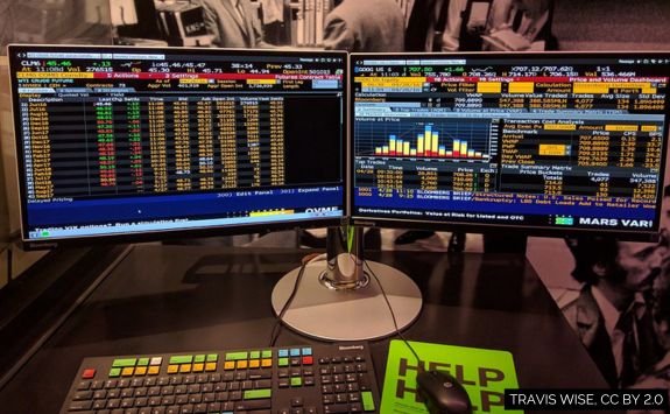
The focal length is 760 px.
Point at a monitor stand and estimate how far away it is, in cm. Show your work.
Pixel: (347, 294)
Edges: (273, 292), (421, 299)
Size in the image = √((421 − 273)² + (299 − 292)²) = 148 px
True size ≈ 23.5 cm
Depth = focal length × true size ÷ size in the image = 760 × 23.5 ÷ 148 = 120.7 cm
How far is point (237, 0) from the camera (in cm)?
139.5
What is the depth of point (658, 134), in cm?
108.3
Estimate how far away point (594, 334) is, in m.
1.51
